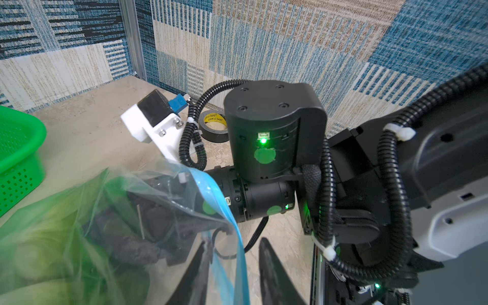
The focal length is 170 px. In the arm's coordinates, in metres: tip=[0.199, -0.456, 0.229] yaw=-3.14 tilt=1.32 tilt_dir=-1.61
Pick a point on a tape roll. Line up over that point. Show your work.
Tape roll: pixel (216, 136)
Where the gripper would land: below the picture
Error right in the picture ≈ -0.021 m
Error up in the picture ≈ 0.324 m
Picture right, in the arm's axes = (cos(yaw), sin(yaw)) = (cos(-3.14), sin(-3.14)) = (-1.000, -0.002)
Picture up, in the arm's axes = (-sin(yaw), cos(yaw)) = (0.002, -1.000)
Move = error right × picture right + error up × picture up = -0.021 × (-1.000, -0.002) + 0.324 × (0.002, -1.000) = (0.022, -0.324) m
New position = tip + move = (0.199, -0.456) + (0.022, -0.324) = (0.221, -0.780) m
Length of the move = √(0.022² + (-0.324)²) = 0.325 m
Lined up to begin with (within 0.02 m)? 0.325 ≥ 0.02, so no
